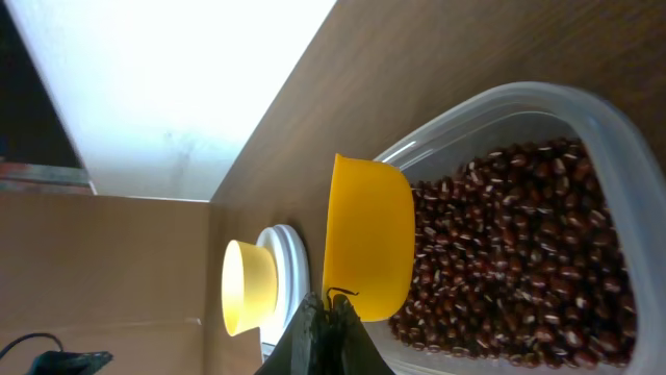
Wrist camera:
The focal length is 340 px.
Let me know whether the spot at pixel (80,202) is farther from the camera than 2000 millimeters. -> No.
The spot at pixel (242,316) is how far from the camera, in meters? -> 0.389 meters.
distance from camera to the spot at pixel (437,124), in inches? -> 6.1 inches.
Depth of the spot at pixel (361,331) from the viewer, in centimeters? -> 7.0 centimeters.
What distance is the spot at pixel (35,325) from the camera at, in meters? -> 0.956 meters.
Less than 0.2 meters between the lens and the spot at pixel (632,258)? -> Yes.
